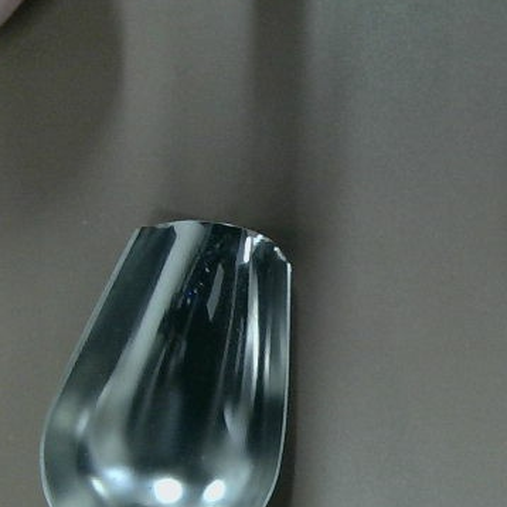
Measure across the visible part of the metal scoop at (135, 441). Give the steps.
True size: about 9.8 cm
Endpoints: (46, 427), (281, 466)
Size in the image = sqrt((281 - 46)^2 + (466 - 427)^2) = 238 px
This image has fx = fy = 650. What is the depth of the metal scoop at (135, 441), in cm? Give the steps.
Distance = focal length * true size / size in the image = 650 * 9.8 / 238 = 26.8 cm
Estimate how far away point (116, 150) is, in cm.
30.1
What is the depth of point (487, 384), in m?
0.30
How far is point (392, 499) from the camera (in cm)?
30.4
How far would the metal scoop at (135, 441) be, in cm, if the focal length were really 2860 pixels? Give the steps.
Distance = focal length * true size / size in the image = 2860 * 9.8 / 238 = 117.8 cm
